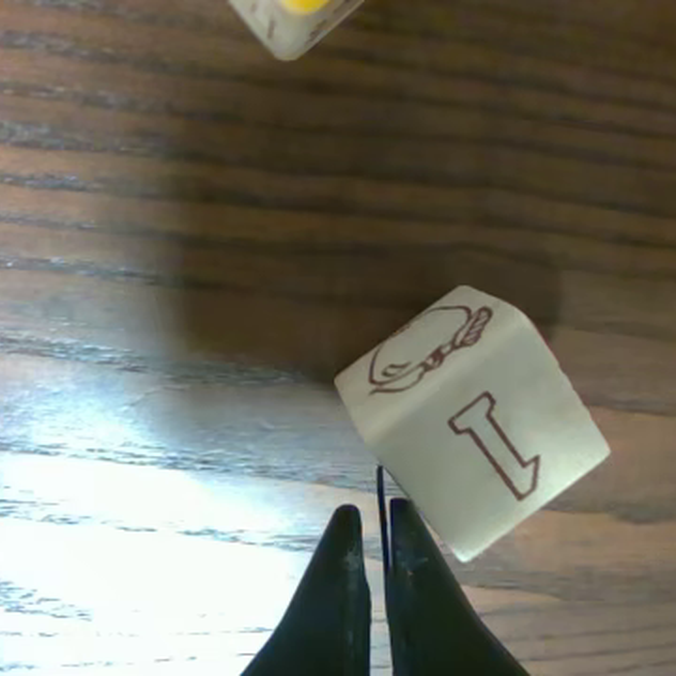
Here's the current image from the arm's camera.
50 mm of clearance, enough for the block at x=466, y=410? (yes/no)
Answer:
Yes.
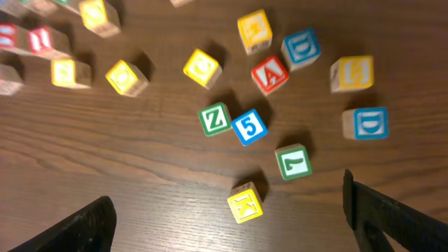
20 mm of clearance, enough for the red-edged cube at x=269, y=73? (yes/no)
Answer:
No.
